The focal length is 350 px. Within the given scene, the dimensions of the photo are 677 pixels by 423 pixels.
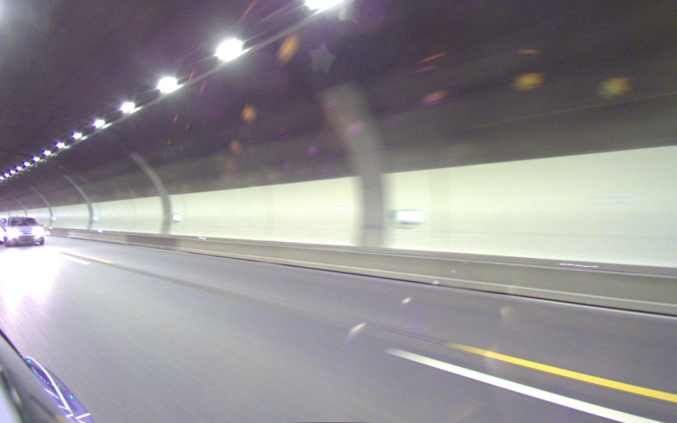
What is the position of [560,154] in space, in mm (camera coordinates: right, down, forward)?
(6572, -1563, 10154)

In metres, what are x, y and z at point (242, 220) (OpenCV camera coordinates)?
(-5.46, 0.60, 21.06)

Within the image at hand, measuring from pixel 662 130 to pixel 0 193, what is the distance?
91168 millimetres

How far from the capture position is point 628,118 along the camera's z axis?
8.94 meters

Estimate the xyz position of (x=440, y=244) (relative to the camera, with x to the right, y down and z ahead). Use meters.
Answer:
(3.87, 1.19, 12.68)

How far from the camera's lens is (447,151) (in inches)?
478

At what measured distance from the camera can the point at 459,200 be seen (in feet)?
40.6

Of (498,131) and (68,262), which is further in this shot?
(68,262)

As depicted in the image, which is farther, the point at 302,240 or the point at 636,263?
the point at 302,240

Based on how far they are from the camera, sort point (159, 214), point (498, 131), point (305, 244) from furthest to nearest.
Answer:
point (159, 214) > point (305, 244) > point (498, 131)

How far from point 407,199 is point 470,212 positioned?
249 cm

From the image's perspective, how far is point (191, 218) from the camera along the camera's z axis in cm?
2521

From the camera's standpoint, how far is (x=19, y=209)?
69.0m

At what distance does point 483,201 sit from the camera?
466 inches

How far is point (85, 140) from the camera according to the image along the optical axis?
26.0 m

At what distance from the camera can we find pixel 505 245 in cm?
1126

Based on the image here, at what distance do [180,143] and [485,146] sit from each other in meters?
17.4

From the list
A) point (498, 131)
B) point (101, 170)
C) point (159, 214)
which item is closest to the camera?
point (498, 131)

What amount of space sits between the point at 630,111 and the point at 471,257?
224 inches

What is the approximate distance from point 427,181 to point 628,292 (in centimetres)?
823

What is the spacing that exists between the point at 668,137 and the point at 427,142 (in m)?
6.25

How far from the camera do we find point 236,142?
60.3ft

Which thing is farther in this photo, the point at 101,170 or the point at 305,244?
the point at 101,170
